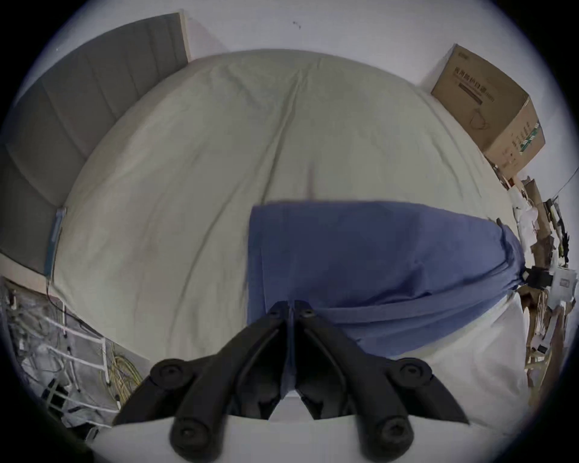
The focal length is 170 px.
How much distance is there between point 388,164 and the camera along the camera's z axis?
0.710ft

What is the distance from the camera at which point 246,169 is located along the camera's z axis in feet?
0.62

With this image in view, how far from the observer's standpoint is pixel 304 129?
0.23 metres

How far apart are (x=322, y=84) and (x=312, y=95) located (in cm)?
9.5

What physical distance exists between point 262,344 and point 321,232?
112mm

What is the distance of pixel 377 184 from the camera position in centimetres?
19.8

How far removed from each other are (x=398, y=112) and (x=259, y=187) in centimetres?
41.6

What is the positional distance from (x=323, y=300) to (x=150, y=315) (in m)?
0.17

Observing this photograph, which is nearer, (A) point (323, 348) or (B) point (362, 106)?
(A) point (323, 348)

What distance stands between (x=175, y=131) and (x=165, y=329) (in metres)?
0.29

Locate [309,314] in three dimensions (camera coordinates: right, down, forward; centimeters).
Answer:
(1.1, 4.5, 8.6)

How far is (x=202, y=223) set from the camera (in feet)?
0.52

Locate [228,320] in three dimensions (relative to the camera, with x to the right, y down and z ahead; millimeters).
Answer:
(-53, 76, 128)

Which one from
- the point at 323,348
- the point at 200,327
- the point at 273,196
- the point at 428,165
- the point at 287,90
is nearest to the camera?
the point at 323,348

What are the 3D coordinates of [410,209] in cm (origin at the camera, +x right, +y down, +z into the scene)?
(15.0, -2.8, 17.8)

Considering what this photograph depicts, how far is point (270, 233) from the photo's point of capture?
157 millimetres

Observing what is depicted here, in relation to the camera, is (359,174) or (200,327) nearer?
(200,327)

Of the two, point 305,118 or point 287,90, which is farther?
point 287,90

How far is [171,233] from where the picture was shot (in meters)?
0.15

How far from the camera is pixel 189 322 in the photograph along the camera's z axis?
0.403 ft

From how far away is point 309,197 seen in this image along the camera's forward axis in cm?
18.0

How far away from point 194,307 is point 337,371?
0.434 ft

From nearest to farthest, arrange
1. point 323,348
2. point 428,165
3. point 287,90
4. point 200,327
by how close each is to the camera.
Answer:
1. point 323,348
2. point 200,327
3. point 428,165
4. point 287,90
